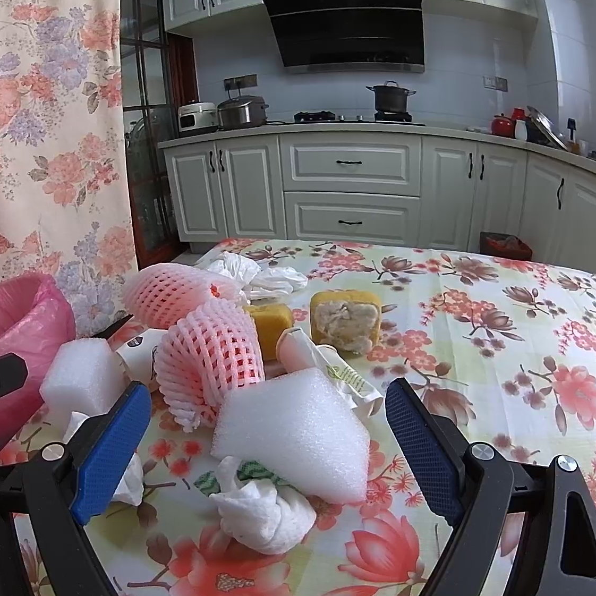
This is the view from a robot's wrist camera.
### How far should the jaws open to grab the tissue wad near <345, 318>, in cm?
6

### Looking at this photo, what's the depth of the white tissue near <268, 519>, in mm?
137

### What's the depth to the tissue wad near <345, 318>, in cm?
28

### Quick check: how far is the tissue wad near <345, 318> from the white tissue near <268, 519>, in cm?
19

